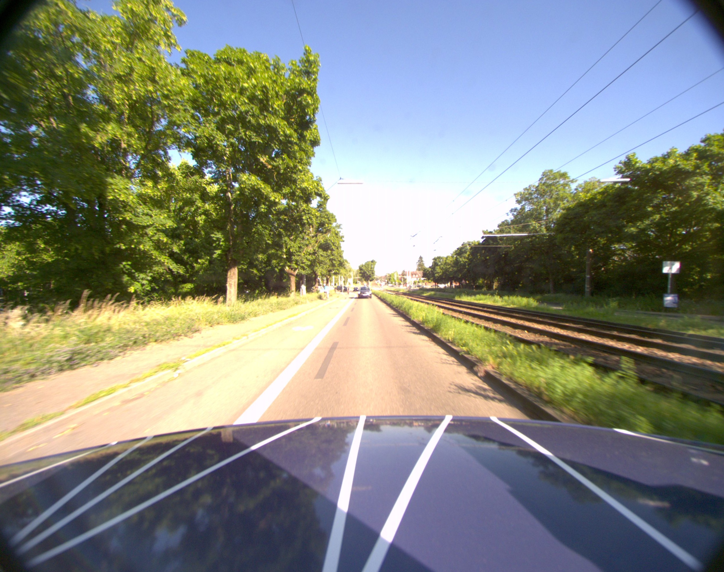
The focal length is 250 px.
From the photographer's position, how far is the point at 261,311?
1349 centimetres

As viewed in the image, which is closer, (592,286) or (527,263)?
(592,286)

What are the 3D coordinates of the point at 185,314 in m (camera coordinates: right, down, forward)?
(-6.76, 0.96, 9.65)

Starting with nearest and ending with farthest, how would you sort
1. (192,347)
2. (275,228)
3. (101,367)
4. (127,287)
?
(101,367) → (192,347) → (127,287) → (275,228)

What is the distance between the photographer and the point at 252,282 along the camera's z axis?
28617 mm

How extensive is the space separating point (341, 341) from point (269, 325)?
4.43 metres

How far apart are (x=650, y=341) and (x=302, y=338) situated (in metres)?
10.9

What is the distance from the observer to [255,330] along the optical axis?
948cm

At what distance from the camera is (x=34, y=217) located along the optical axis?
9.20m

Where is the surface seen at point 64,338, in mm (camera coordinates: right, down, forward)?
(-5765, 960, 4895)

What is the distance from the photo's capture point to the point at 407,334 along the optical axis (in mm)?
8665

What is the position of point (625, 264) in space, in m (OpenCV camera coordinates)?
(24.86, -2.36, 24.14)

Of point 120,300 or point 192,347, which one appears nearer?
point 192,347

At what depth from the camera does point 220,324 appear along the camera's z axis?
9.62 m

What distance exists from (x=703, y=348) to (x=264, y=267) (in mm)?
36437

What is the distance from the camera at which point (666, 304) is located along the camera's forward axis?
16.6 metres

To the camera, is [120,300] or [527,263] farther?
[527,263]

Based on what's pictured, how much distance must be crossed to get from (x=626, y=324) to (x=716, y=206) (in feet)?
40.3

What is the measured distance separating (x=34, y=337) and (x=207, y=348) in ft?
9.94

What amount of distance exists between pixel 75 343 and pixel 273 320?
716cm

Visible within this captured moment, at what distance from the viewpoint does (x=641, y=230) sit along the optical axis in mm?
17066

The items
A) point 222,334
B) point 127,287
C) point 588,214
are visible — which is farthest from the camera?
point 588,214

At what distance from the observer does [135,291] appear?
10824mm
